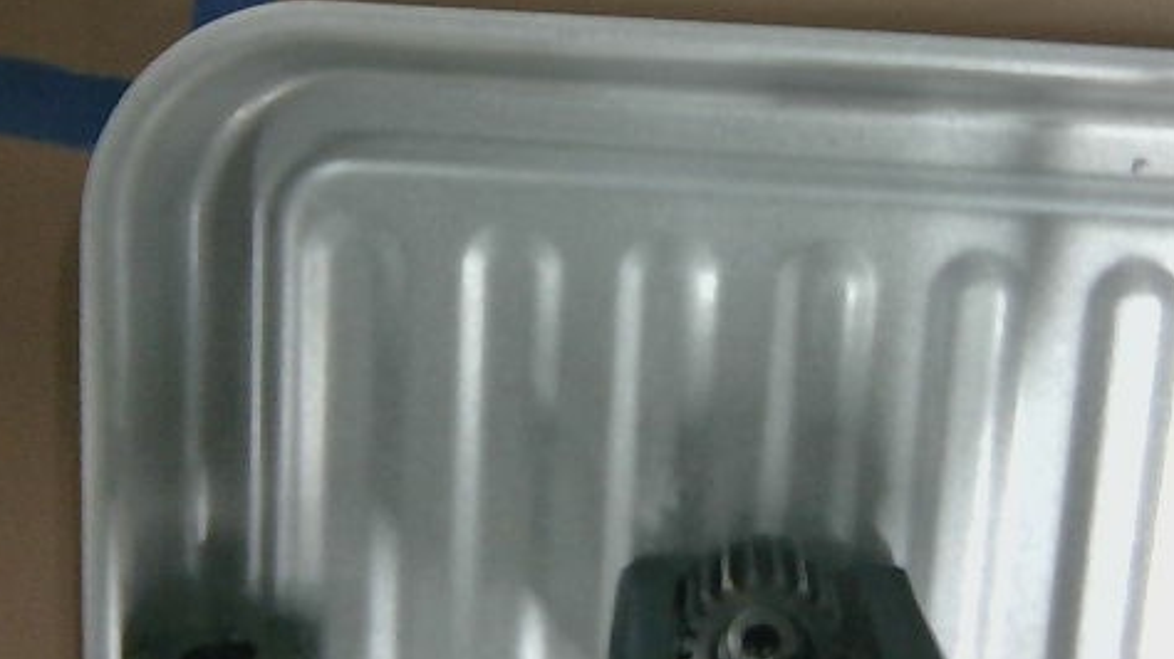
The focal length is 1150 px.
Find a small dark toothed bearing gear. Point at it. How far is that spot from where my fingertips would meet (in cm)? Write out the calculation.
Where the fingertips would meet: pixel (763, 638), depth ≈ 16.0 cm
Small dark toothed bearing gear: pixel (759, 605), depth ≈ 14.3 cm
Ahead = object depth - fingertip depth = 14.3 - 16.0 = -1.7 cm
Right of the fingertips ≈ -0.2 cm
Down from the fingertips ≈ -1.0 cm
Straight-line distance = √(ahead² + right² + down²) = √((-1.7)² + (-0.2)² + (-1.0)²) = 2.0 cm
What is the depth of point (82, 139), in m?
0.15
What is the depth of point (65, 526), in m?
0.16
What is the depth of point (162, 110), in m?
0.14
